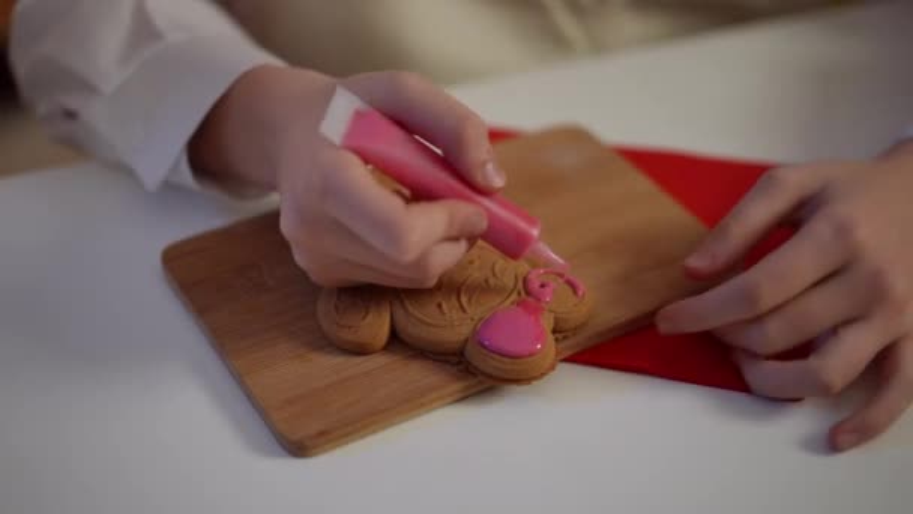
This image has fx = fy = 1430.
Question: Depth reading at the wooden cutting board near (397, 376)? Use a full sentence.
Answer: Judging by eye, the wooden cutting board near (397, 376) is 70 cm from the camera.

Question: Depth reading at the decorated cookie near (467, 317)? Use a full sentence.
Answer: Judging by eye, the decorated cookie near (467, 317) is 71 cm from the camera.

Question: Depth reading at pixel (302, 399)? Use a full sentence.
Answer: Judging by eye, pixel (302, 399) is 69 cm from the camera.

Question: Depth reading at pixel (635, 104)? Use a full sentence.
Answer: Judging by eye, pixel (635, 104) is 94 cm from the camera.

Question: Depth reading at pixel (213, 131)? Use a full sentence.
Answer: Judging by eye, pixel (213, 131) is 82 cm from the camera.

